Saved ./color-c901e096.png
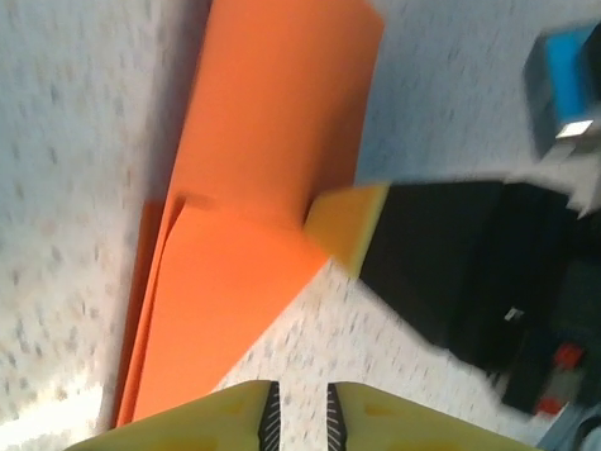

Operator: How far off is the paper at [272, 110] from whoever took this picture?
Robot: 17.9 cm.
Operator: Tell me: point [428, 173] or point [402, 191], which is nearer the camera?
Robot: Point [402, 191].
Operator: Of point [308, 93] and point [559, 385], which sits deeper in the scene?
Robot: Point [308, 93].
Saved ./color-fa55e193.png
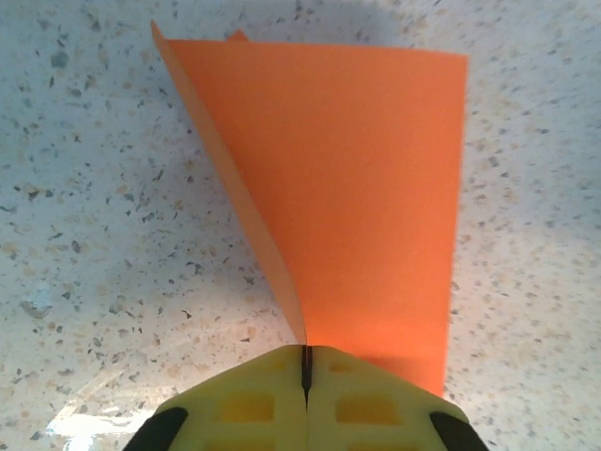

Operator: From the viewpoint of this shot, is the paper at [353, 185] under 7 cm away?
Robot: No.
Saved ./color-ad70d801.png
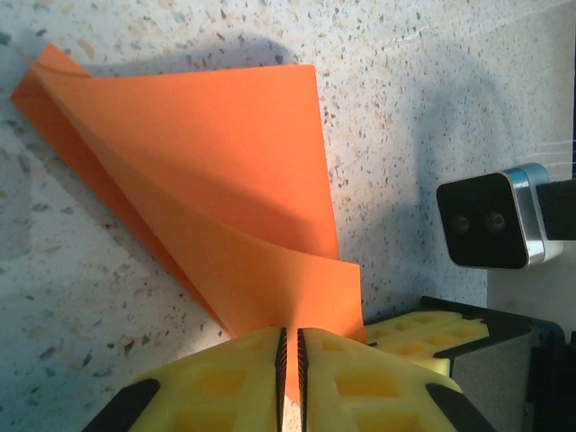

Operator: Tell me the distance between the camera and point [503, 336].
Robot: 11.4 cm.
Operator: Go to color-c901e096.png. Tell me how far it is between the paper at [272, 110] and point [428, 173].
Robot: 11.4 cm.
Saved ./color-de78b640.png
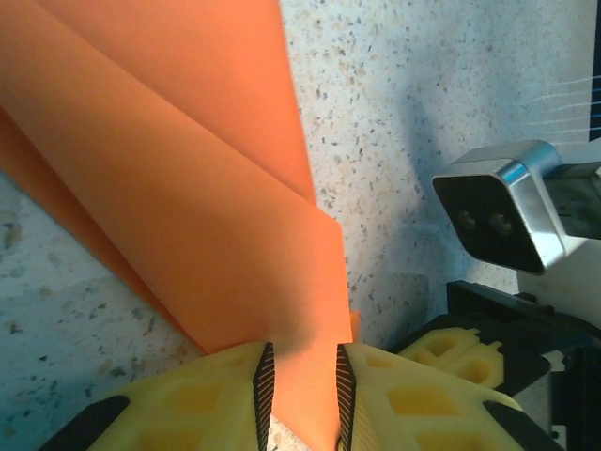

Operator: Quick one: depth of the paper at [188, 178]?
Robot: 7.9 cm.
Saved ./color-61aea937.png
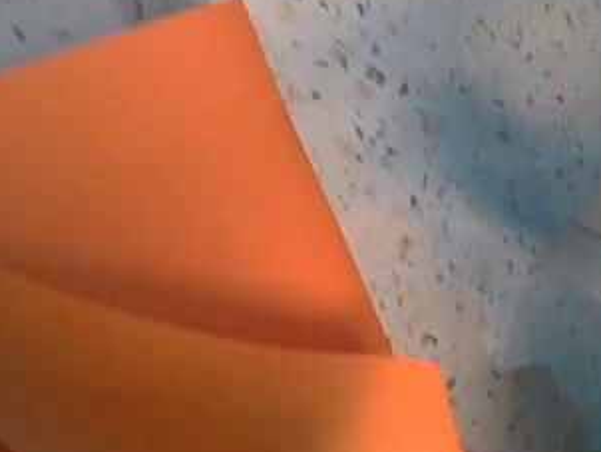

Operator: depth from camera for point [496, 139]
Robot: 17.0 cm.
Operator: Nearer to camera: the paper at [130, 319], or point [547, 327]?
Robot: The paper at [130, 319].
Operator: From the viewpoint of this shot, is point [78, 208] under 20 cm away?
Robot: Yes.
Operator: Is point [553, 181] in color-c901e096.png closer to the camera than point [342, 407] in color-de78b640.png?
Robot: No.
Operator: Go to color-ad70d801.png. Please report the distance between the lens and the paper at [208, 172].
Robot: 8.7 cm.
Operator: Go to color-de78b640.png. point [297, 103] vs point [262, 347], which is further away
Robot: Point [297, 103].
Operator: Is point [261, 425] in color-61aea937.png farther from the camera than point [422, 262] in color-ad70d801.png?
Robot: No.
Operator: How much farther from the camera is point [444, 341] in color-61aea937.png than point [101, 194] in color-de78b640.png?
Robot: 8.0 cm.
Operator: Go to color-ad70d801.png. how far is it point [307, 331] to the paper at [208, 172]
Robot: 4.6 cm.
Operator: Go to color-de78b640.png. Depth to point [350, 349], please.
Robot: 8.2 cm.
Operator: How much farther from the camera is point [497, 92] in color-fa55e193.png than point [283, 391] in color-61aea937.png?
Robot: 2.9 cm.
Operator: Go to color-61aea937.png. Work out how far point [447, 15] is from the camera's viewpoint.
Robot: 16.4 cm.
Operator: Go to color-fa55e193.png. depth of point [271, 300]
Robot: 13.3 cm.
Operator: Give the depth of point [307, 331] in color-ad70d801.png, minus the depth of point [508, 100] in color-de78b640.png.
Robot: -16.2 cm.
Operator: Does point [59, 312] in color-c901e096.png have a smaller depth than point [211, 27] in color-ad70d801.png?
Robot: No.
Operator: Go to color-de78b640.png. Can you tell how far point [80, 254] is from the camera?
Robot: 7.2 cm.
